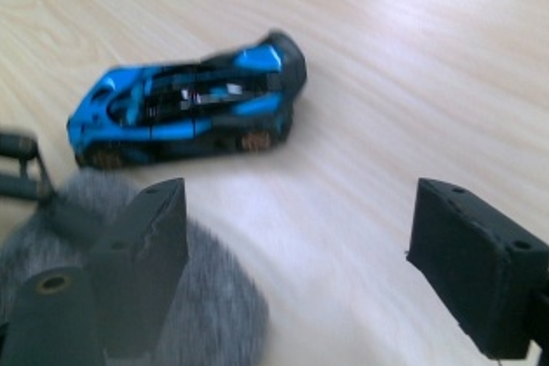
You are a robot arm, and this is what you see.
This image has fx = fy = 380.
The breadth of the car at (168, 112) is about 0.057 m.
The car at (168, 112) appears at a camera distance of 0.213 m.
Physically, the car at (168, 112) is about 0.147 m in length.
